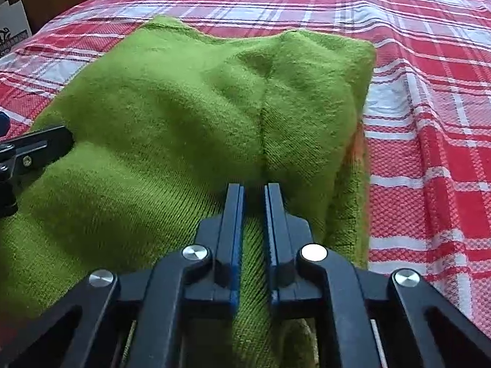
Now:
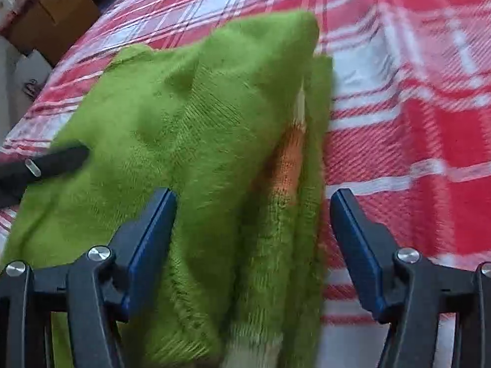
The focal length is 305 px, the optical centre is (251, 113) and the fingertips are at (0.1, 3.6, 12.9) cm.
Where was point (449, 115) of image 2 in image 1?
[450, 146]
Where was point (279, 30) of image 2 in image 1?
[355, 48]
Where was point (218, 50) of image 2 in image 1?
[299, 45]
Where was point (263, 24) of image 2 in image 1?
[335, 40]
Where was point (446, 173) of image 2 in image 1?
[451, 180]
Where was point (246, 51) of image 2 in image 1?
[328, 55]
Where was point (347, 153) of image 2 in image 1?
[373, 155]
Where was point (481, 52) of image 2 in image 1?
[472, 113]
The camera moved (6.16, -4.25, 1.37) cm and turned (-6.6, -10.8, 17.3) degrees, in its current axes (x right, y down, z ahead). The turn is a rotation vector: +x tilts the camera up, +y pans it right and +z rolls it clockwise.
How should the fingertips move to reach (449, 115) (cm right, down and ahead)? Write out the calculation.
Same point in image 1: (450, 146)
Lens distortion: too large to triangulate
Estimated depth ≈ 13.2 cm
Right of the camera ≈ 10.2 cm
Down from the camera ≈ 0.1 cm
From the fingertips = (right, down, depth) - fingertips = (10.2, 0.1, 13.2) - (0.1, 3.6, 12.9) = (10.1, -3.5, 0.3) cm
Between the fingers? no
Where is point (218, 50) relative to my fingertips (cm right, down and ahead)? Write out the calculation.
Same point in image 1: (299, 45)
Lens distortion: small
Without the rotation = (299, 45) rotated by (6.6, 10.8, -17.3) degrees = (332, -18)
Disparity in x = 332 - 218 = 114 px
Pixels from centre = 332 - 251 = 81 px
Depth = (focal length · move right - pixels from centre · move ahead) / disparity = (305 · 6.16 - 81 · 1.37) / 114 = (1878.8 - 110.97) / 114 = 1767.83 / 114 = 15.5 cm
Right of the camera = (x - centre x) · depth / focal length = (218 - 251) · 15.5 / 305 = -1.7 cm
Down from the camera = (y - centre y) · depth / focal length = (50 - 113) · 15.5 / 305 = -3.2 cm
From the fingertips = (right, down, depth) - fingertips = (-1.7, -3.2, 15.5) - (0.1, 3.6, 12.9) = (-1.8, -6.8, 2.6) cm
Between the fingers? no
